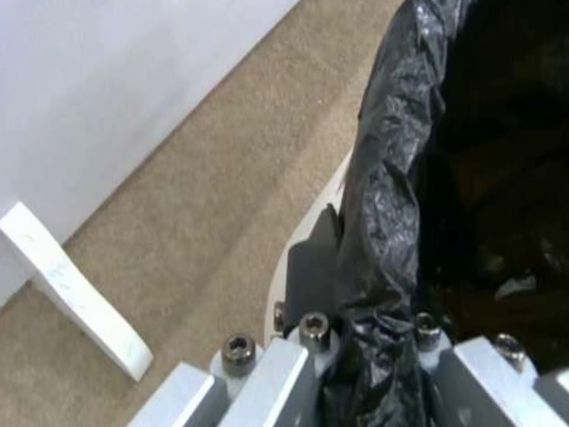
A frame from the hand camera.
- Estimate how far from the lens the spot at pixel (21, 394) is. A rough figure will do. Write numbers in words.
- Thirty-seven centimetres
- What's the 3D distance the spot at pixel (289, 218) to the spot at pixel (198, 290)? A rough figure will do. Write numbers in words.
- Thirteen centimetres
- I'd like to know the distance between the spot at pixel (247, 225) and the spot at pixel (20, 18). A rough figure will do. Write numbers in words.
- Twenty-seven centimetres
